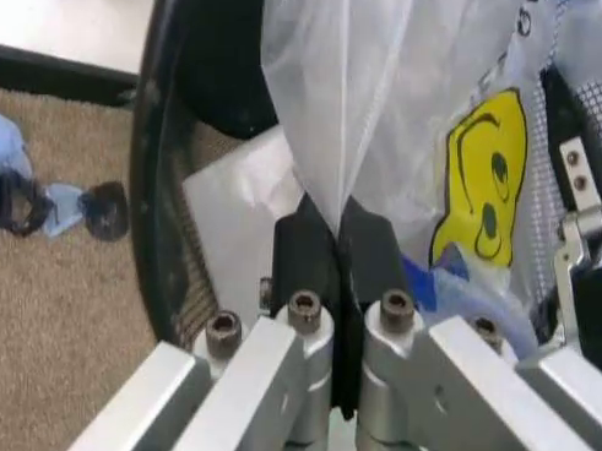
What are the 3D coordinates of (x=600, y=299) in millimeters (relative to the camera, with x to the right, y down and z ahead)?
(135, 25, 185)

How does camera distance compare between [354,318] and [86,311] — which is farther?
[86,311]

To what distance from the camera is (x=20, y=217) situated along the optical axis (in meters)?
0.421

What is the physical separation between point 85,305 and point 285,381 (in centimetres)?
43.4

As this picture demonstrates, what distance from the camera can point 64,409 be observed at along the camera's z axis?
0.406 m

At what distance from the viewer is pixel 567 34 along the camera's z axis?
8.09 inches

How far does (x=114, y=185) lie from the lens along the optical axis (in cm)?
49.2

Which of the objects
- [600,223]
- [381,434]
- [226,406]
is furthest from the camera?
[600,223]

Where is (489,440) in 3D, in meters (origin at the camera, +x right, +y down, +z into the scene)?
(0.032, 0.027, 0.069)

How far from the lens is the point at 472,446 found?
0.241 ft

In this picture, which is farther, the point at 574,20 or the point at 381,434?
the point at 574,20

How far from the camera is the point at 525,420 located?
0.064m

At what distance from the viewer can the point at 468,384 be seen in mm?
71

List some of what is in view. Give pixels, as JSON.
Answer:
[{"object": "trash bin", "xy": [164, 153]}]

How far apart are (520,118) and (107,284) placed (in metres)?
0.431

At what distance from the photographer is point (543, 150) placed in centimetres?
21.5
